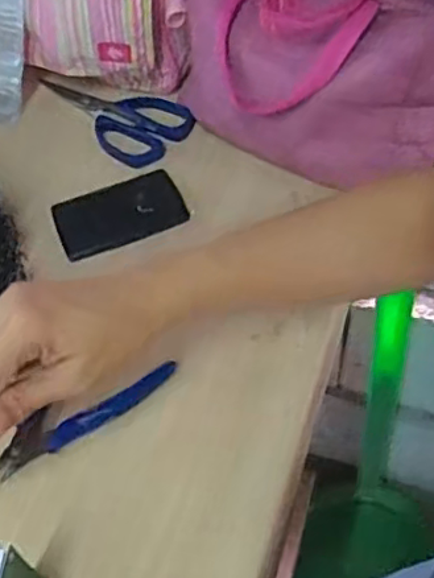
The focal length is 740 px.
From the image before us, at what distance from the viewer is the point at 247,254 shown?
44.6 cm

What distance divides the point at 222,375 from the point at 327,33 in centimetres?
26.3

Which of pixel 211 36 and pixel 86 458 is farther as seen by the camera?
pixel 211 36

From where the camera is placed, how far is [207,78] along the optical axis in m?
0.636

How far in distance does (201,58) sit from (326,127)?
0.139m

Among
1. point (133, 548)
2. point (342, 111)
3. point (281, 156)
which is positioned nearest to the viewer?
point (133, 548)

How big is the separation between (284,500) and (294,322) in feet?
0.401

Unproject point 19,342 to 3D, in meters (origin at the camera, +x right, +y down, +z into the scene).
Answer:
(-0.102, 0.027, 0.384)

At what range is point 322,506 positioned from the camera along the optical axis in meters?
1.288

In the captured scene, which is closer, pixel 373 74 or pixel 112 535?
pixel 112 535

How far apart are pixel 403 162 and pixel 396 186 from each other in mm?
159

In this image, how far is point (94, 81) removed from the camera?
717mm

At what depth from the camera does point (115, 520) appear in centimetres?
45.8

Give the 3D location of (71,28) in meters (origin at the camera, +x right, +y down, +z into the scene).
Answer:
(-0.130, -0.234, 0.640)

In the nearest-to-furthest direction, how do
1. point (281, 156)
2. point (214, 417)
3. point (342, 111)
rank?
point (214, 417) < point (342, 111) < point (281, 156)

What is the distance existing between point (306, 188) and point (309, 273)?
175mm

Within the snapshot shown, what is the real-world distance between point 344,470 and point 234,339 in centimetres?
86.7

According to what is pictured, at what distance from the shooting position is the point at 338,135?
586mm

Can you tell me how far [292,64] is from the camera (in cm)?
55.0

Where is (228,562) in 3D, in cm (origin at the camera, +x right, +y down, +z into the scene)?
(0.7, 15.7, 44.7)

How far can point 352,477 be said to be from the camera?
1.322 m

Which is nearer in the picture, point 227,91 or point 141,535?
point 141,535

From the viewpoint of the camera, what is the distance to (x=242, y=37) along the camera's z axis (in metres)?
0.571
